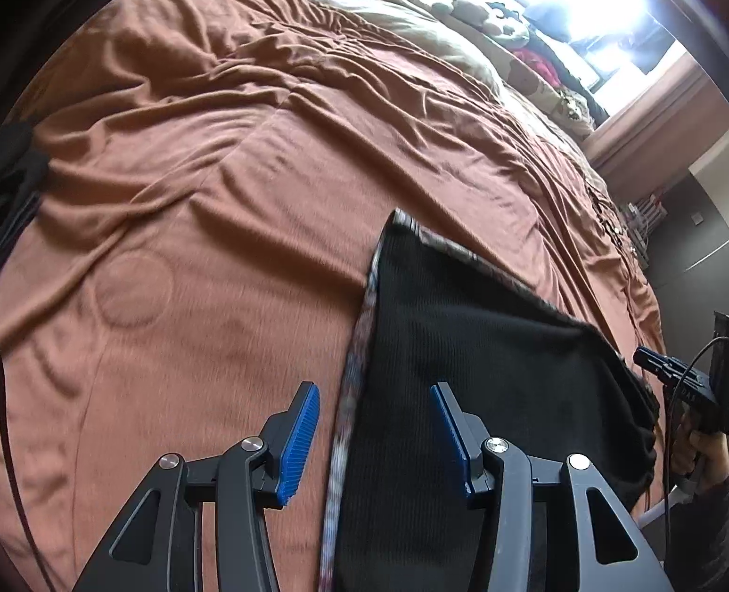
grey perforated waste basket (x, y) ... Grey perforated waste basket not visible.
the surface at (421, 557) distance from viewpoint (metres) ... 0.113
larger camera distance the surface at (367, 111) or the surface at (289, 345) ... surface at (367, 111)
